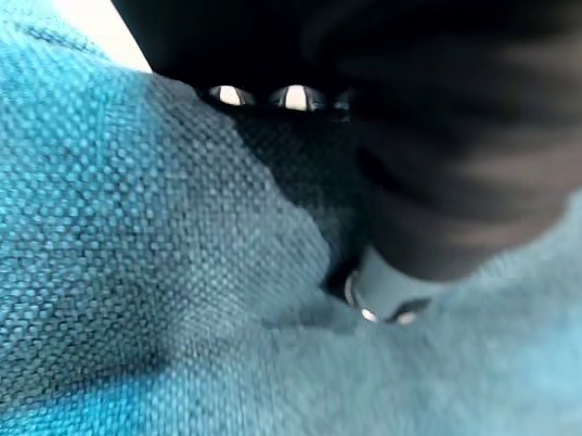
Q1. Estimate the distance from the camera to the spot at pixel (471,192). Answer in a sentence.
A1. I'd estimate 0.062 m.

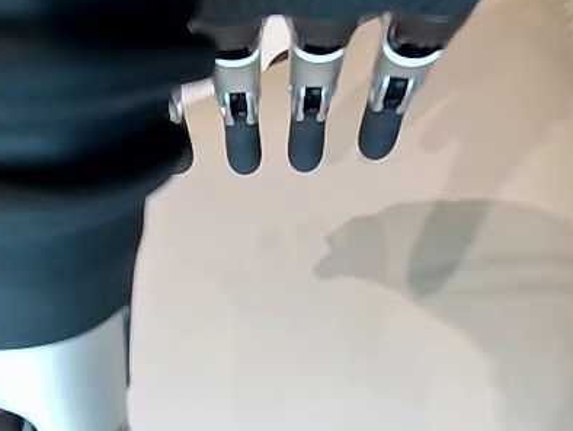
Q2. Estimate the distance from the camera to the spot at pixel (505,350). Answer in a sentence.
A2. I'd estimate 0.196 m.

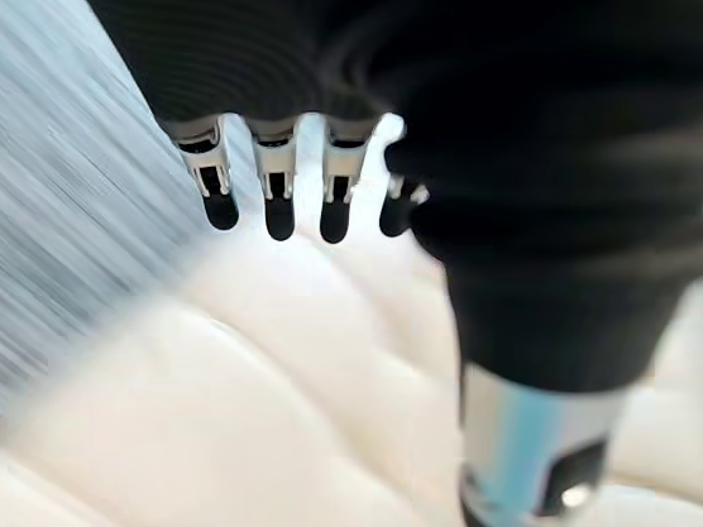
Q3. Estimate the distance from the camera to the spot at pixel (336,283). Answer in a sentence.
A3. I'd estimate 0.489 m.

